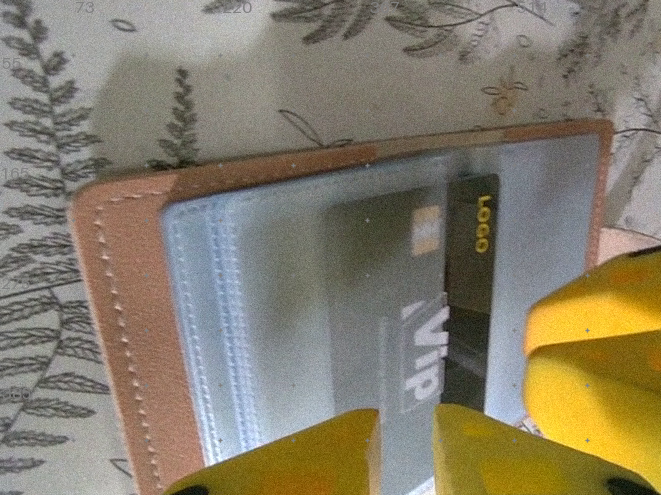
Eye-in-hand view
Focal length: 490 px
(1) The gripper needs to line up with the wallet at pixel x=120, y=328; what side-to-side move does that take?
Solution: 47 mm to the left
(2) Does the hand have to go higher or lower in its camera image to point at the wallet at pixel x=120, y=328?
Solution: up
